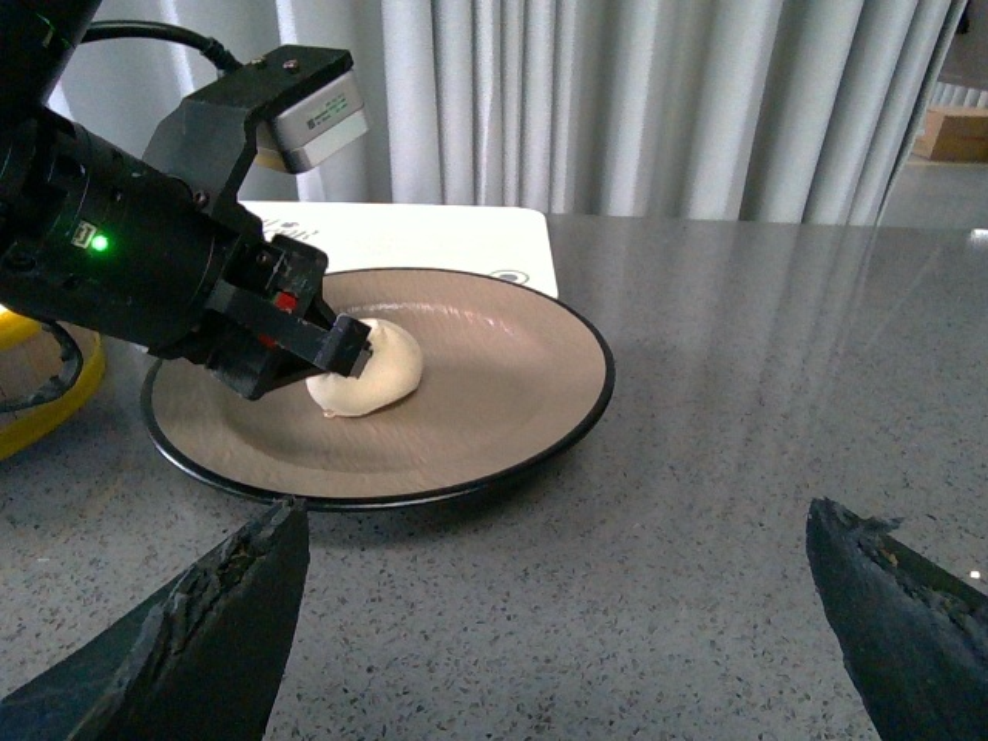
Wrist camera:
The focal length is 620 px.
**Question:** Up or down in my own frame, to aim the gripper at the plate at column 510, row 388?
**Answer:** Down.

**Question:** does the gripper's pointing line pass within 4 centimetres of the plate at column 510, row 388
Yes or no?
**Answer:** No.

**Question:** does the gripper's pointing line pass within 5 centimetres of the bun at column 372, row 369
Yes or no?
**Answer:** No.

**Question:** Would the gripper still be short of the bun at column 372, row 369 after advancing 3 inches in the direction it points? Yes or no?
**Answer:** Yes.

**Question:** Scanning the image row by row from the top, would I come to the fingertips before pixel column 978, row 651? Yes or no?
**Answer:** Yes.

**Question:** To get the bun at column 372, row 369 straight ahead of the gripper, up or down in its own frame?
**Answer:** Down.

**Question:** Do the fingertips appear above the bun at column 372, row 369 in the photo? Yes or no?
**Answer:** No.

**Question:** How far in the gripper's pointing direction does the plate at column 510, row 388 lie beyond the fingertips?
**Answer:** About 0.200 metres.

